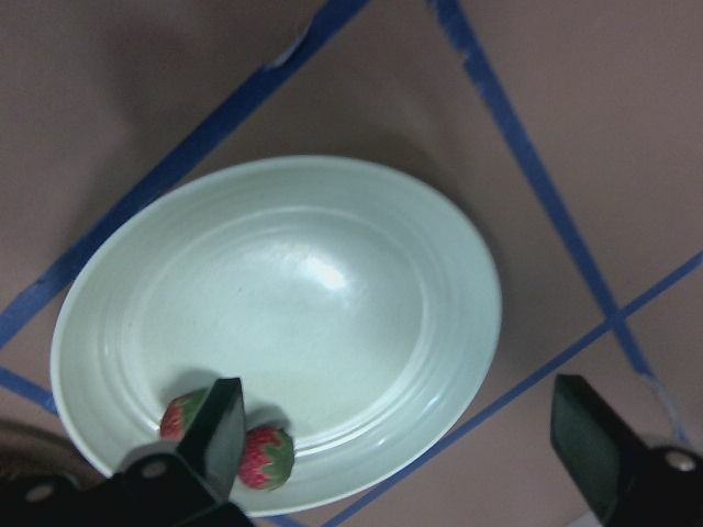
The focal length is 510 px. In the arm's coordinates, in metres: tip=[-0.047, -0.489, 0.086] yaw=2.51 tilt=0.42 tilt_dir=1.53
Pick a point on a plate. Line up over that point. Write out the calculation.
Plate: pixel (325, 280)
Where the gripper would land: (343, 257)
Error right in the image ~ -0.009 m
Error up in the image ~ -0.011 m
Image right, in the arm's axes = (cos(yaw), sin(yaw)) = (cos(2.51), sin(2.51)) = (-0.807, 0.590)
Image up, in the arm's axes = (-sin(yaw), cos(yaw)) = (-0.590, -0.807)
Move = error right * image right + error up * image up = -0.009 * (-0.807, 0.590) + (-0.011) * (-0.590, -0.807) = (0.014, 0.004) m
Target = tip + move = (-0.047, -0.489) + (0.014, 0.004) = (-0.033, -0.485) m
Distance to move = sqrt(0.014**2 + 0.004**2) = 0.015 m
Lined up before moving (within 0.02 m)? 0.015 < 0.02, so yes
